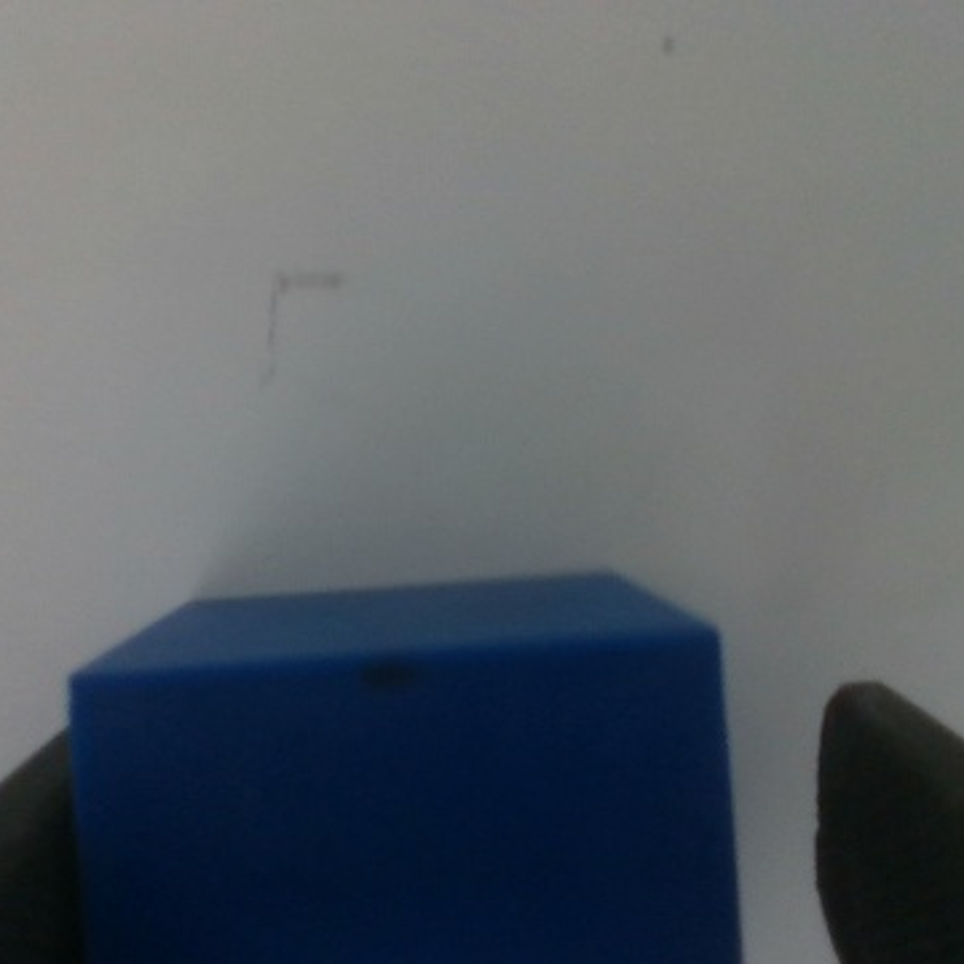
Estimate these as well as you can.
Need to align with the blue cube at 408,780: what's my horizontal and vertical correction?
8 mm to the left; 15 mm up.

